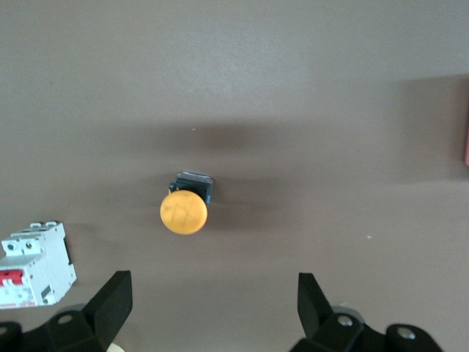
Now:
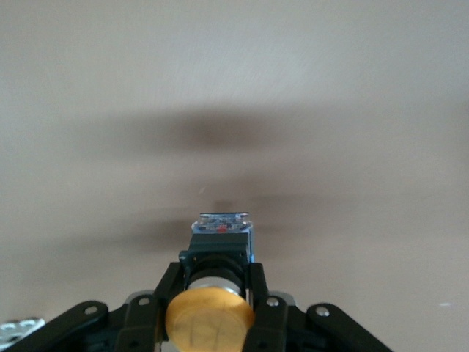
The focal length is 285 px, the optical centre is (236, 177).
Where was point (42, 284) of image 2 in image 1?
[65, 195]
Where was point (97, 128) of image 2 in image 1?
[120, 75]
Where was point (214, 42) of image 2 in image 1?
[211, 20]
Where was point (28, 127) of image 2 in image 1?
[69, 70]
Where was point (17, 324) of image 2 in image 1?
[42, 224]
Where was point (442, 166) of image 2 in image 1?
[371, 127]
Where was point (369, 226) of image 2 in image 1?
[316, 169]
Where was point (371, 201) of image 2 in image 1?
[318, 149]
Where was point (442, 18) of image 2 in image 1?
[373, 19]
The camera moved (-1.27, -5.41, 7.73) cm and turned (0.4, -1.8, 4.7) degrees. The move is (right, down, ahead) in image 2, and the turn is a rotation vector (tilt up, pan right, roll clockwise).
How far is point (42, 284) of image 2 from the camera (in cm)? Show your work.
Same point in image 1: (65, 195)
Lens distortion: small
With the camera's turn undone = (65, 195) rotated by (-0.4, 1.8, -4.7) degrees = (79, 210)
Parallax in y = 210 - 284 = -74 px
Pixels from centre = 210 - 177 = 33 px
Depth = (focal length * move down - pixels from centre * move ahead) / parallax = (285 * (-5.41) - 33 * 7.73) / (-74) = (-1541.85 - 255.09) / (-74) = -1796.94 / (-74) = 24.3 cm
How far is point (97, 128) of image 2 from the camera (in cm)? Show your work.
Same point in image 1: (120, 75)
Lens distortion: small
With the camera's turn undone = (120, 75) rotated by (-0.4, 1.8, -4.7) degrees = (123, 88)
Parallax in y = 88 - 128 = -40 px
Pixels from centre = 88 - 177 = -89 px
Depth = (focal length * move down - pixels from centre * move ahead) / parallax = (285 * (-5.41) - (-89) * 7.73) / (-40) = (-1541.85 - (-687.97)) / (-40) = -853.88 / (-40) = 21.3 cm
